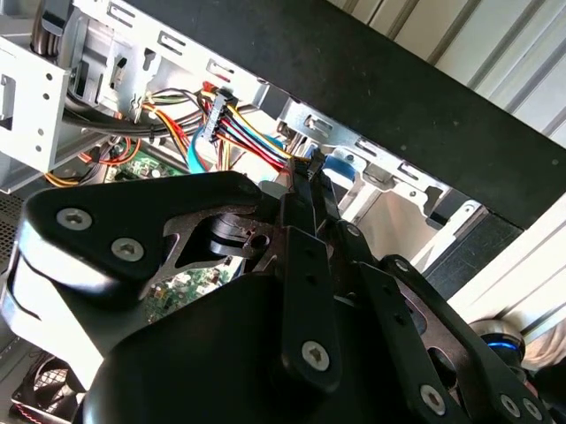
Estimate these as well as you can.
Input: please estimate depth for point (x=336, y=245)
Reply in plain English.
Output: The camera sees point (x=336, y=245) at a depth of 120 millimetres.
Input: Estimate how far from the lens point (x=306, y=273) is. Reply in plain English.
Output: The distance between the lens and point (x=306, y=273) is 86 millimetres.
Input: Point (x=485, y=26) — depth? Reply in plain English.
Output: Measured from the camera, point (x=485, y=26) is 267 millimetres away.
